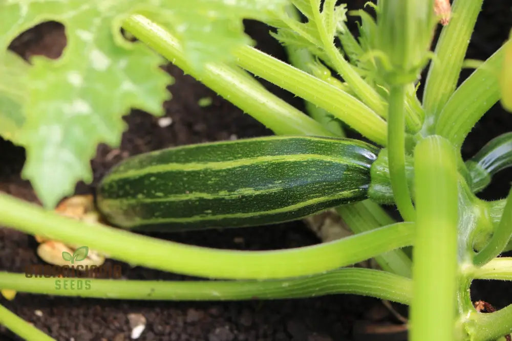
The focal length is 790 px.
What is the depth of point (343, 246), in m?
0.395
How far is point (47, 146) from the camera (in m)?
0.356
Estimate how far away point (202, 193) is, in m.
0.509
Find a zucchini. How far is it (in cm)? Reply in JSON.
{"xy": [236, 183], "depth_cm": 50.0}
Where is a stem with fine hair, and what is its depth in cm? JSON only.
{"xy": [399, 152], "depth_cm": 39.9}
